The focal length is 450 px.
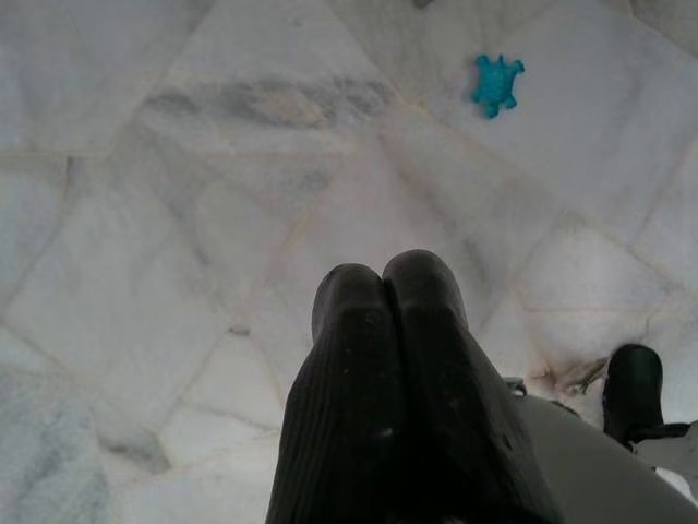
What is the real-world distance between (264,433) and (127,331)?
25.9 cm

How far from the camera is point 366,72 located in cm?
65.8

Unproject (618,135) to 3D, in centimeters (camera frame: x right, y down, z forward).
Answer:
(38.6, -18.3, 63.5)

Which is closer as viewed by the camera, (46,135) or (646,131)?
(646,131)

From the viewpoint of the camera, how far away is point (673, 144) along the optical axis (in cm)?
63.1

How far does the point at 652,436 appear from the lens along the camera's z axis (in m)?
0.525

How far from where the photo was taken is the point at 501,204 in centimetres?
64.0

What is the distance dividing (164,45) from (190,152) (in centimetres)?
17.8

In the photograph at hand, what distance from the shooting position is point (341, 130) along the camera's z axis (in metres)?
0.657

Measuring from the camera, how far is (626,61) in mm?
637

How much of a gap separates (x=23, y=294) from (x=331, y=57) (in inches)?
23.51

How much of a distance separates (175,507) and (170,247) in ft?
1.270

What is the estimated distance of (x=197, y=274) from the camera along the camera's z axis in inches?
26.10

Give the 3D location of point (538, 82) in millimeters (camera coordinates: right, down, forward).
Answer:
(271, -262, 640)

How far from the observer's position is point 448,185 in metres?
0.644

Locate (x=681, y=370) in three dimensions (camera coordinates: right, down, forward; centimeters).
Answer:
(46.5, 15.4, 62.0)

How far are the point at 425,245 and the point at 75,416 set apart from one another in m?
0.588

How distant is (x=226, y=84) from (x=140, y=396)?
0.491 meters

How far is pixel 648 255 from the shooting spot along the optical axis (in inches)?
24.76

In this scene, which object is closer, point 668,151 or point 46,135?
point 668,151
